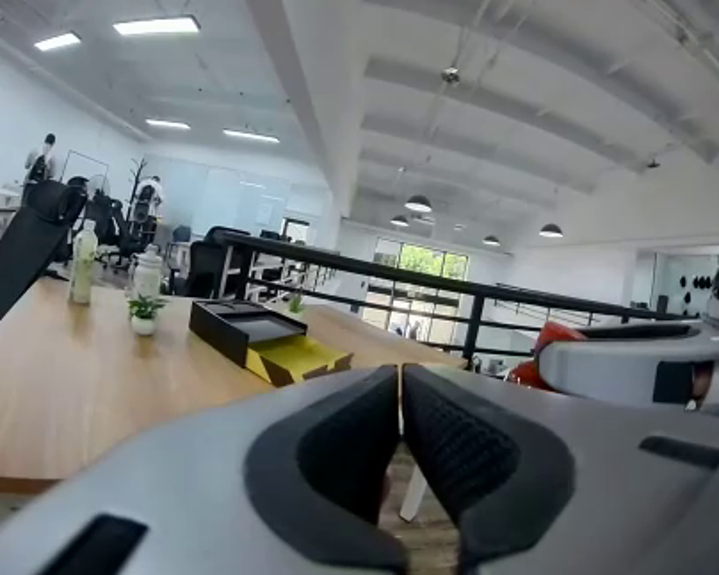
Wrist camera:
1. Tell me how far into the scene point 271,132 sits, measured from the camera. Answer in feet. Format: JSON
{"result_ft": 15.4}
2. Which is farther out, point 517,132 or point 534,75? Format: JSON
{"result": "point 517,132"}
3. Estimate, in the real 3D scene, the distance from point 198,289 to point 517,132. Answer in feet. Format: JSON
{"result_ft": 15.4}
